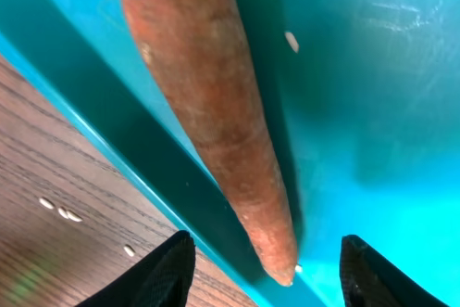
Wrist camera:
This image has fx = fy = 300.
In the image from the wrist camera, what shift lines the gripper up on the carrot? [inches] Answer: left by 0.7 inches, up by 2.8 inches
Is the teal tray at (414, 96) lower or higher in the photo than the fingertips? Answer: higher
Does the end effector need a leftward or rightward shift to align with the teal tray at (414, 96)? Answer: right
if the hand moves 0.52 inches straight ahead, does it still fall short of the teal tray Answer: yes
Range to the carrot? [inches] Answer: ~2.4 inches
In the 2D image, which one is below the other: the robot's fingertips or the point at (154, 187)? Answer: the robot's fingertips
